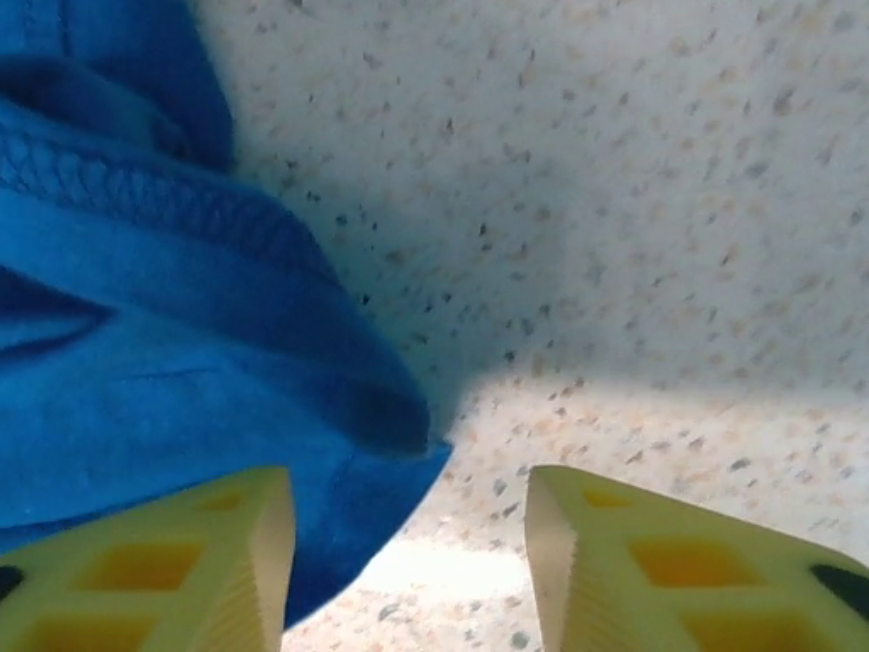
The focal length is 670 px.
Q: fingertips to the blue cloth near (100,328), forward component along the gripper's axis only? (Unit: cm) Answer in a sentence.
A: Looking down the gripper's axis, the fingertips are behind the blue cloth near (100,328) by 1.4 centimetres.
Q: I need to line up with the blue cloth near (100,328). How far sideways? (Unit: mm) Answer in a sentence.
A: For the fingers to line up with the blue cloth near (100,328), the hand should shift 45 millimetres left.
